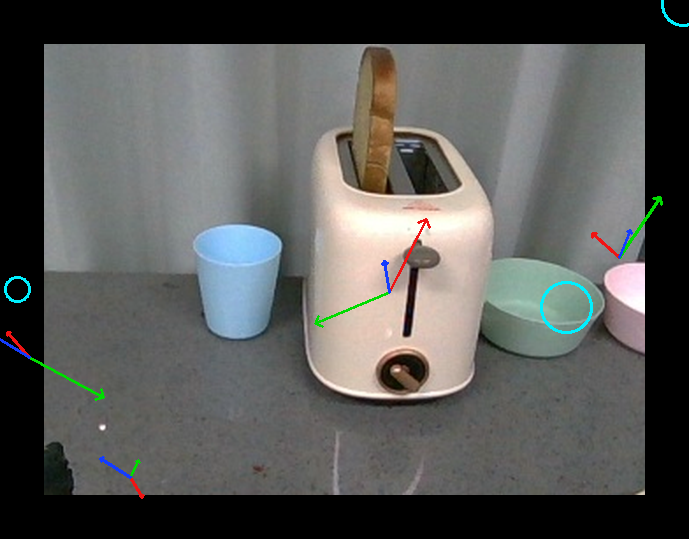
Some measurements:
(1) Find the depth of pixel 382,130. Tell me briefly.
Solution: The distance between the lens and pixel 382,130 is 53.9 cm.
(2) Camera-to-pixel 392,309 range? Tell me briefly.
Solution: From where the picture was taken, pixel 392,309 is about 51.0 cm away.
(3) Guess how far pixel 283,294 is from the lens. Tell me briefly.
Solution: The camera sees pixel 283,294 at a depth of 71.8 cm.
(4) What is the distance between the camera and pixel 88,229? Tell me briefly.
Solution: Pixel 88,229 is at a depth of 72.2 cm.
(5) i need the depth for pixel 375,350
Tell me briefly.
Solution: The z-distance from the camera to pixel 375,350 is 52.6 cm.
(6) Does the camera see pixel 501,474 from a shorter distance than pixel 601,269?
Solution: yes
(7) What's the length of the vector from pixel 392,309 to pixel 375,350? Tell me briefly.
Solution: The direct distance between pixel 392,309 and pixel 375,350 works out to 3.7 cm.
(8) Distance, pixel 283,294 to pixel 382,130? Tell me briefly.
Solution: Pixel 283,294 and pixel 382,130 are 23.8 cm apart.
